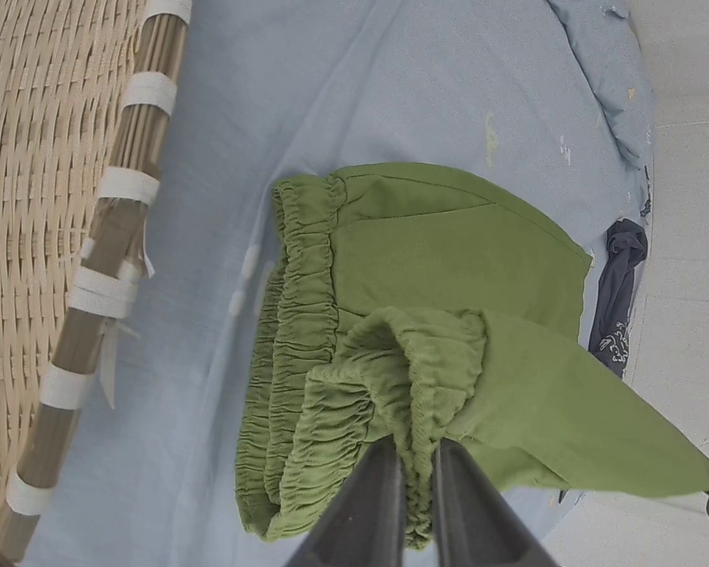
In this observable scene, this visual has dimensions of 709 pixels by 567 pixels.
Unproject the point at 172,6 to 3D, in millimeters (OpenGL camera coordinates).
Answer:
(-49, 67, -61)

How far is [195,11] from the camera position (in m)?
0.119

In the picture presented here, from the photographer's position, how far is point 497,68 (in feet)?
0.854

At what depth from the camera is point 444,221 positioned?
0.214m

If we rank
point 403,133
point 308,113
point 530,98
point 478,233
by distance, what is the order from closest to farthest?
point 308,113, point 403,133, point 478,233, point 530,98

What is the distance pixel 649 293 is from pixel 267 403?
3.705 ft

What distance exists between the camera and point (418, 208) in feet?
0.650

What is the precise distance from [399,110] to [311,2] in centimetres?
8.6

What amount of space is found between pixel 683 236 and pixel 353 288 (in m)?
1.158

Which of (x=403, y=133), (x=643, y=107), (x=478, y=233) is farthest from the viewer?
(x=643, y=107)

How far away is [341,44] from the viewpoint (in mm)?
165

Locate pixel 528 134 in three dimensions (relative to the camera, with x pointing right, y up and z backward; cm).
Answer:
(18.6, 16.5, -30.3)

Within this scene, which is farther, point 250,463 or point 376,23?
point 376,23

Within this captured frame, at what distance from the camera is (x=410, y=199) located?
19.2cm

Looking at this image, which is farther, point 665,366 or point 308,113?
point 665,366

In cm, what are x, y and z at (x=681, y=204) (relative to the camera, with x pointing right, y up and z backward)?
(105.4, 25.4, -71.7)

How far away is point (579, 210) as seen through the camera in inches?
16.29

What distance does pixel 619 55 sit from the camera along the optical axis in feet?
1.361

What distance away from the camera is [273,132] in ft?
0.497

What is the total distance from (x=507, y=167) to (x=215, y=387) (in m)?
0.297

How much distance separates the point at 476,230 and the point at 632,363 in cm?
95.6

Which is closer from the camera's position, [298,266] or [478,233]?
[298,266]

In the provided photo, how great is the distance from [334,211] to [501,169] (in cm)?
19.5
